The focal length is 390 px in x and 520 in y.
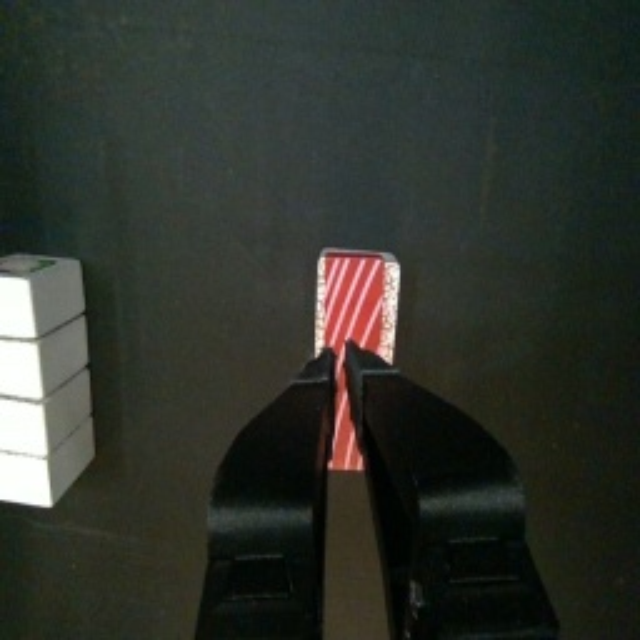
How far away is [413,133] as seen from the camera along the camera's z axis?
23.6cm

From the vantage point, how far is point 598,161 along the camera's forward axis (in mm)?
227

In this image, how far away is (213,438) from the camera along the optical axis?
0.970 feet

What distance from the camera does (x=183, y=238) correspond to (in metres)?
0.27

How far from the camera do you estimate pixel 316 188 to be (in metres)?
0.25

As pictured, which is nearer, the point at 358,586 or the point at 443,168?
the point at 443,168

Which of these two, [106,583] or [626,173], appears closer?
[626,173]

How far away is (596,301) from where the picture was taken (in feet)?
0.80

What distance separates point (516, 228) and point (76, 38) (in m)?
0.29

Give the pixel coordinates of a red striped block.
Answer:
(358,321)

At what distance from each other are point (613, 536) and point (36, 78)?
0.46m

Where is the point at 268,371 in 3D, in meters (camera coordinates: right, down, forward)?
(-0.036, 0.027, 0.279)

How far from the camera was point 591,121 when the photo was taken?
22.3 cm

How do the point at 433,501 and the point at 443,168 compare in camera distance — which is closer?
the point at 433,501

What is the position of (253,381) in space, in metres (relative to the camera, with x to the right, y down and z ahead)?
(-0.047, 0.032, 0.282)

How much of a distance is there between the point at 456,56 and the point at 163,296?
221 millimetres

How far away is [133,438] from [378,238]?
0.22m

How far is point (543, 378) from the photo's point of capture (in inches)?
10.12
